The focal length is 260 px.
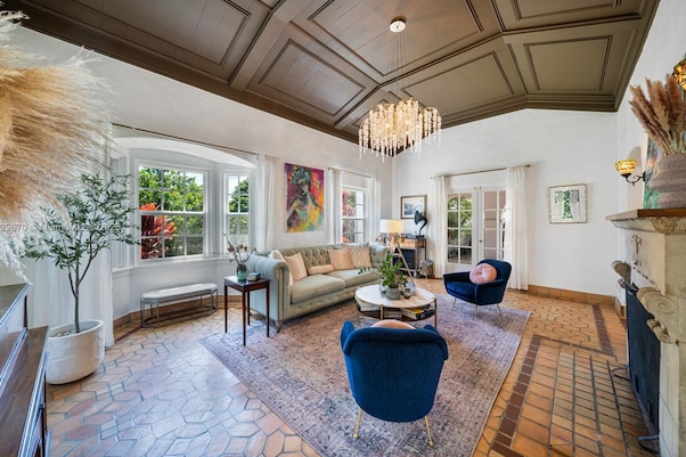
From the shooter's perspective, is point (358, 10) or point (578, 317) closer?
point (358, 10)

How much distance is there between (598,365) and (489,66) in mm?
4050

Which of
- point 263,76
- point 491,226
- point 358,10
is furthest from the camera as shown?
point 491,226

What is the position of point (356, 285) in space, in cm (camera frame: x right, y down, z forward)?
(21, 93, 424)

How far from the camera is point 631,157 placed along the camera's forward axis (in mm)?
3451

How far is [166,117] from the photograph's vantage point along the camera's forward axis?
10.4ft

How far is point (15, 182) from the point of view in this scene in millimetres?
545

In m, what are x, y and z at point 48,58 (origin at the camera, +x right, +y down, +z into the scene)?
(-2.80, -1.61, 2.42)

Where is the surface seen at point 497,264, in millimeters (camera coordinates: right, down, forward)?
(2261, 533, 3854)

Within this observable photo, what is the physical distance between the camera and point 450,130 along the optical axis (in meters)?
5.78

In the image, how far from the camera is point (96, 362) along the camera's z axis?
231 centimetres

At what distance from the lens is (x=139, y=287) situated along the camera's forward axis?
3.58 meters

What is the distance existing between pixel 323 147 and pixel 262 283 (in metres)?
3.09

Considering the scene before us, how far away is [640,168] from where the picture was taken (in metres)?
3.31

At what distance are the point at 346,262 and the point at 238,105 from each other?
305cm

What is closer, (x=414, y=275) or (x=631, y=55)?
(x=631, y=55)

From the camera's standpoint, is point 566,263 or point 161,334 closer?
point 161,334

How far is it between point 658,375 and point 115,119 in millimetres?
4956

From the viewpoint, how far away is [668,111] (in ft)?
4.40

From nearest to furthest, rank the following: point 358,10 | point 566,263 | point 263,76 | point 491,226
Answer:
point 358,10
point 263,76
point 566,263
point 491,226

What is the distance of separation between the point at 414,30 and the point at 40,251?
184 inches

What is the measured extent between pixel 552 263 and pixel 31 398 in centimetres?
618

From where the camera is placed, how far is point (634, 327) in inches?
81.8
